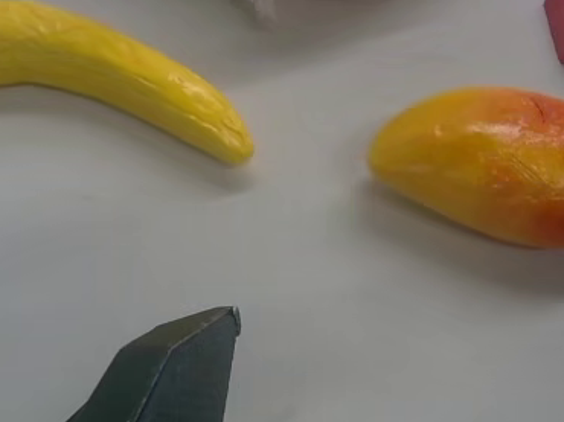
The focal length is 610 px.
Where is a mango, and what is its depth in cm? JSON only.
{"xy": [519, 165], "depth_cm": 21.3}
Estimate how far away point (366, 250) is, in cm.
23.3
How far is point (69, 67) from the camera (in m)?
0.233
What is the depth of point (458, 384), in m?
0.214
